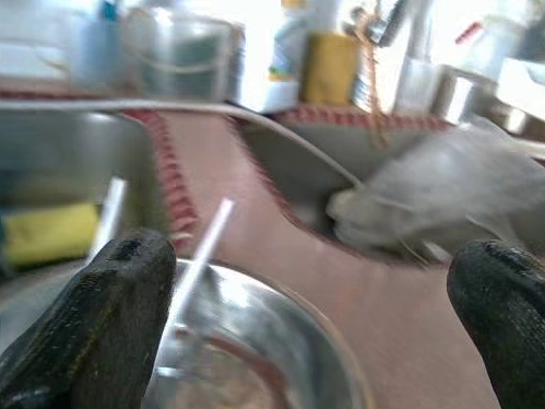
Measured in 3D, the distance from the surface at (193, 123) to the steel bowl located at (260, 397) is 333 millimetres.
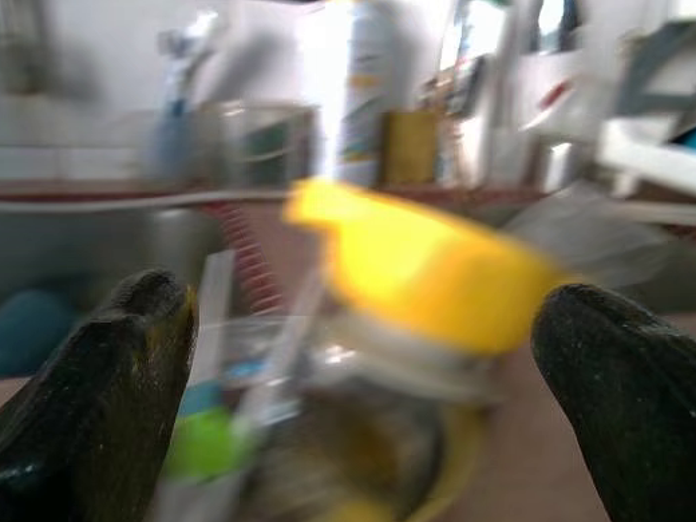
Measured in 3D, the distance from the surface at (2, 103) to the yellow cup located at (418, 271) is 520 millimetres.
